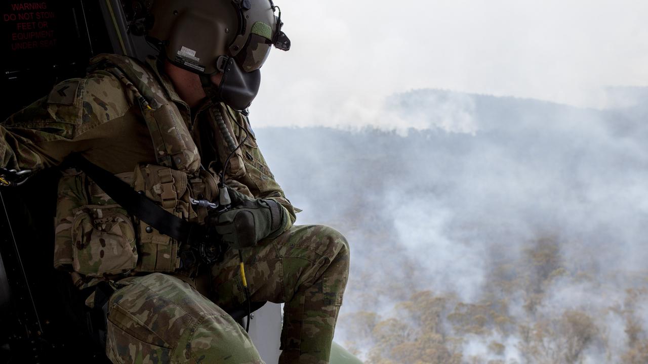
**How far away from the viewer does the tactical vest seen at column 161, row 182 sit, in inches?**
60.8 in.

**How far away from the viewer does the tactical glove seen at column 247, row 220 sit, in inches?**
63.6 in.

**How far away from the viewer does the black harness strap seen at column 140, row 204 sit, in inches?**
59.9 in.

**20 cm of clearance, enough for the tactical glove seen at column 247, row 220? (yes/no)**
Yes.

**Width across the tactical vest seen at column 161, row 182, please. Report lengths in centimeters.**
41.9 cm.

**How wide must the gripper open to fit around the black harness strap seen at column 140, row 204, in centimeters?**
4.6 cm.

